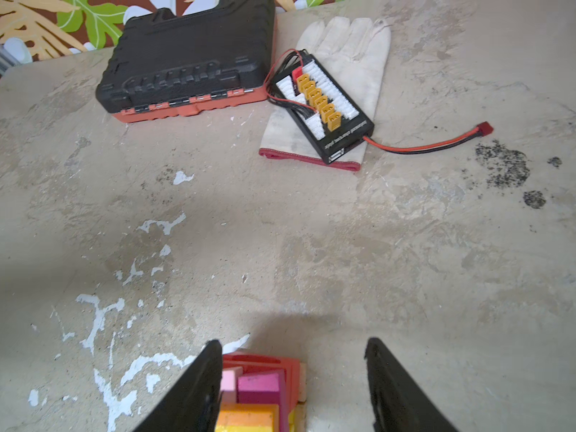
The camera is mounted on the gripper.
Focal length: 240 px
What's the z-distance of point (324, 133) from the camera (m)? Depth: 0.291 m.
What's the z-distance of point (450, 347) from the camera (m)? Depth: 0.204 m.
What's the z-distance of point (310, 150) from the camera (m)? Depth: 0.300 m.
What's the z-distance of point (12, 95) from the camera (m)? Depth: 0.538 m.
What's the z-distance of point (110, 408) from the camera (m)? Depth: 0.246 m.
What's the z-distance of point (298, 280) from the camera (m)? Depth: 0.253 m.
